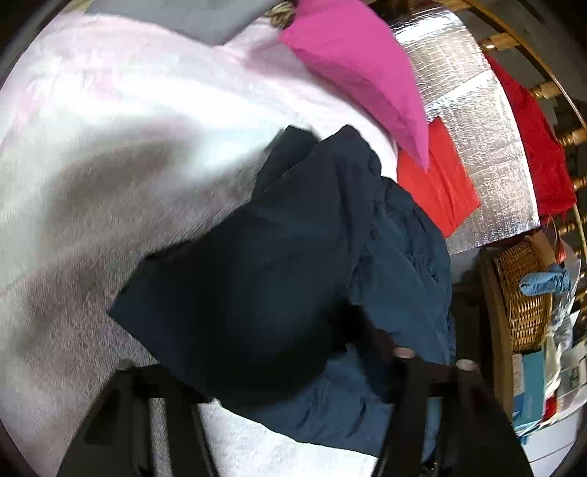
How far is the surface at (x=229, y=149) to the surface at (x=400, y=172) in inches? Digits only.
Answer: 23.1
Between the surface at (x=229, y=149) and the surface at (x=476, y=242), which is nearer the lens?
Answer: surface at (x=229, y=149)
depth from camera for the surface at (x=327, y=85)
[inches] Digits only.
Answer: 12.1
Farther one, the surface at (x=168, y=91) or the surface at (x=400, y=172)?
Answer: surface at (x=400, y=172)
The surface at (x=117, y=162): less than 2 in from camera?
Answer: no
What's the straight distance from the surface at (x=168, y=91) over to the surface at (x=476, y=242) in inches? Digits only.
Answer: 45.4
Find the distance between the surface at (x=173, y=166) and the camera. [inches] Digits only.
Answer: 4.7
